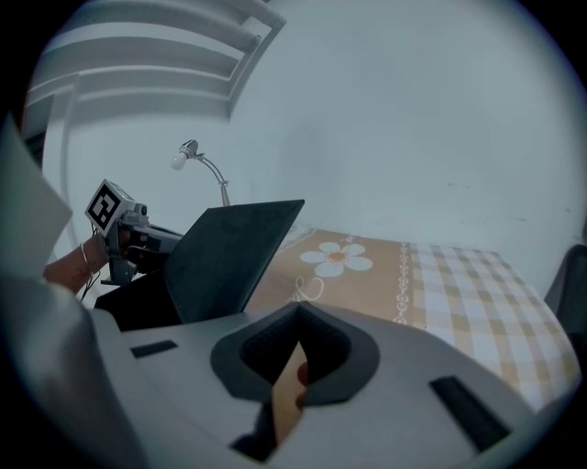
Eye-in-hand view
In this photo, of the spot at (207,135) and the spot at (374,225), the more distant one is the spot at (207,135).
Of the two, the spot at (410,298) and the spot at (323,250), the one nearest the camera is the spot at (410,298).
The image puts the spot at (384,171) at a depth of 349 mm.
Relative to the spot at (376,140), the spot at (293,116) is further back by 125 mm.
